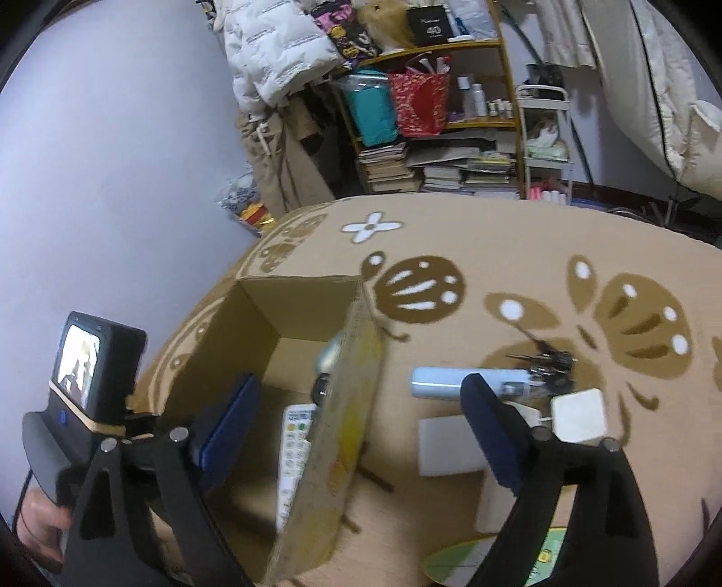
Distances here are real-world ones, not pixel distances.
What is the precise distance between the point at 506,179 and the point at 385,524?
119.4 centimetres

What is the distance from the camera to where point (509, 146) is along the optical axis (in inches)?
34.53

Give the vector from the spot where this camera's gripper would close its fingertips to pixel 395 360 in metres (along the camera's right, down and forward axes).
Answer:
(0.038, 0.029, 0.166)

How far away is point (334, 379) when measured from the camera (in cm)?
17.9

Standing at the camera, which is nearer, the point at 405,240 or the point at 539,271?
the point at 539,271

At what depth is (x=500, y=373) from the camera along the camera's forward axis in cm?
22.4

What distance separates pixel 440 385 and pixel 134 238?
1.27 metres

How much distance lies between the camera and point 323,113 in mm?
1090

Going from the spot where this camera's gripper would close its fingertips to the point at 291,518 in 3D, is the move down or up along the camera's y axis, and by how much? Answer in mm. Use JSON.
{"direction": "down", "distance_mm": 87}

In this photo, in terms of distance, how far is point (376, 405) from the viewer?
0.27m

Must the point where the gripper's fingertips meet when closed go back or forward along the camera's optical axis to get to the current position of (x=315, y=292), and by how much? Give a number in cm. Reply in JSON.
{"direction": "forward", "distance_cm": 13.6}

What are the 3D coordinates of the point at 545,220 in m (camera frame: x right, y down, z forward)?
(0.302, -0.129, 0.366)

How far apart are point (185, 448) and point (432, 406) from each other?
0.23m

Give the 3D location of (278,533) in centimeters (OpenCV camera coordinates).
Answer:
(-7.6, 22.1, 18.7)

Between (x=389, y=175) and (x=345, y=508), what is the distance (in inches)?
46.65

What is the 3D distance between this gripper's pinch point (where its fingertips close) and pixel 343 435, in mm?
97

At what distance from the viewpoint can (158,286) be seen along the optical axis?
3.351 ft

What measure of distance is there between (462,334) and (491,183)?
3.255ft

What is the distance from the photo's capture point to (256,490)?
22.3 cm

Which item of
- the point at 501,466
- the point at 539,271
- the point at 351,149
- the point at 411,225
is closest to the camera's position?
the point at 501,466

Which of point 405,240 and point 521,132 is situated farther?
point 521,132

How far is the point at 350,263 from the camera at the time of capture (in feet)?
1.38

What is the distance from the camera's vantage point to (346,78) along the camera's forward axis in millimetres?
828

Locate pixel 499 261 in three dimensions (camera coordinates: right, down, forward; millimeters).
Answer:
(188, -52, 337)

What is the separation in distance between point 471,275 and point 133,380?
36.0 cm

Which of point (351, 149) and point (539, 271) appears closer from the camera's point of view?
point (539, 271)

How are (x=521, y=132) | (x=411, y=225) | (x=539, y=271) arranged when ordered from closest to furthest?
(x=539, y=271) < (x=411, y=225) < (x=521, y=132)
